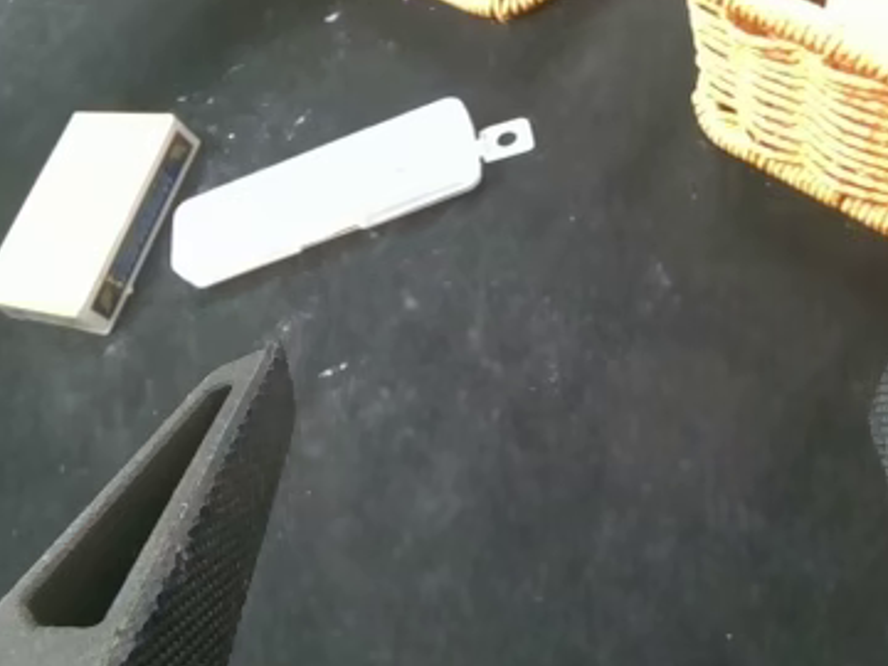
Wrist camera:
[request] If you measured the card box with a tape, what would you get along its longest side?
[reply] 10 centimeters or so.
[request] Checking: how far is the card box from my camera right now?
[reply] I'd say 33 centimeters.
